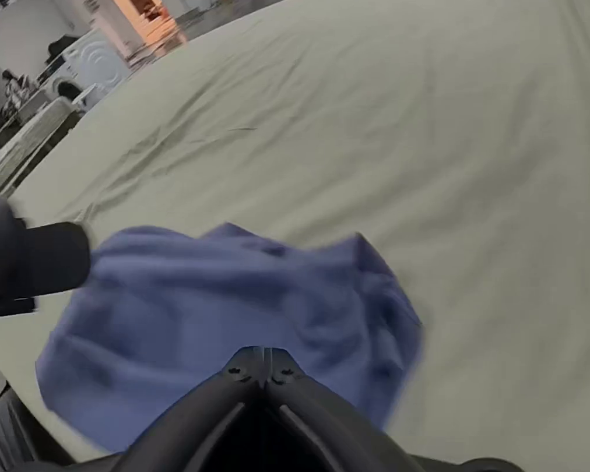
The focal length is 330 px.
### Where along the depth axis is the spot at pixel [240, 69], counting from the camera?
533 millimeters.

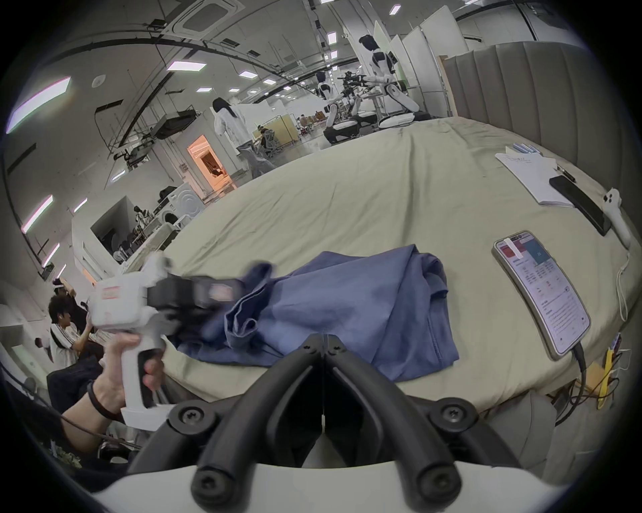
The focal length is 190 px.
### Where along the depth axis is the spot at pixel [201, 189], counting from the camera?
6787 millimeters.

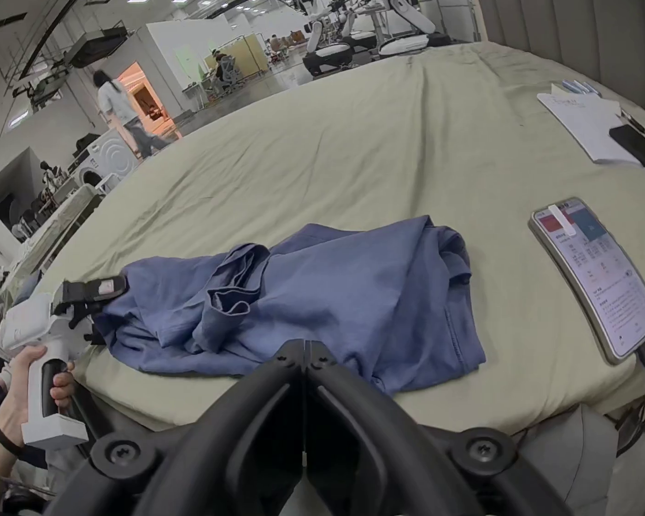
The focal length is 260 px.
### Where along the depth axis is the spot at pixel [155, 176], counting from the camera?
764 millimeters.

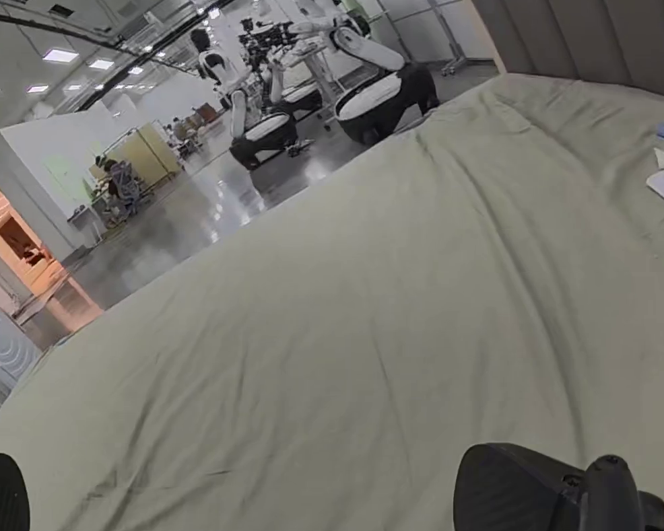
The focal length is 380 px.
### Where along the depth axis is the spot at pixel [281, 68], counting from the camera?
4582 millimeters.

